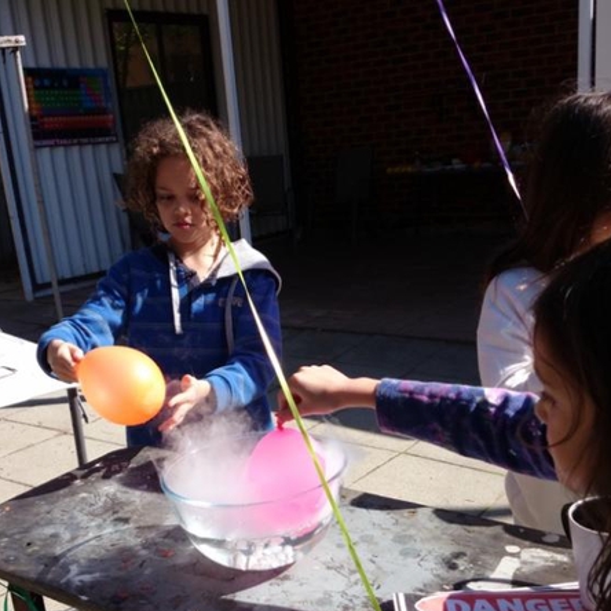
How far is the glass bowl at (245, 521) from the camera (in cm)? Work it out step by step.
Edges: (161, 489), (346, 466)
True span ≈ 32.3 cm
Span in the image = sqrt((346 - 161)^2 + (489 - 466)^2) = 186 px
Focal length ≈ 830 px
Distance = focal length * true span / span in the image = 830 * 32.3 / 186 = 144.1 cm
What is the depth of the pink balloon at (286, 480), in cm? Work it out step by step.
Edges: (284, 426), (284, 533)
True span ≈ 19.1 cm
Span in the image = 533 - 426 = 107 px
Distance = focal length * true span / span in the image = 830 * 19.1 / 107 = 148.2 cm
